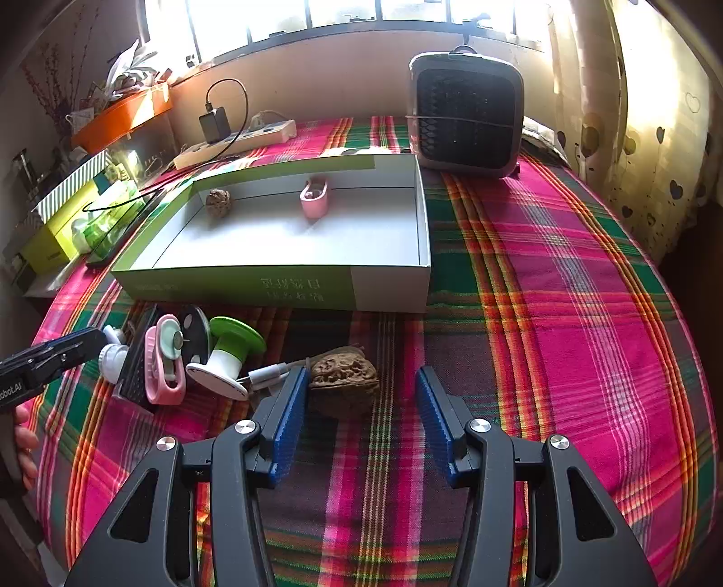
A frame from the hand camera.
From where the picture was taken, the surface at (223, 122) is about 39.8 centimetres away.
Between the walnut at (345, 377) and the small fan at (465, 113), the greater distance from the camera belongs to the small fan.
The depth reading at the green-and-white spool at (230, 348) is 12.2 centimetres.
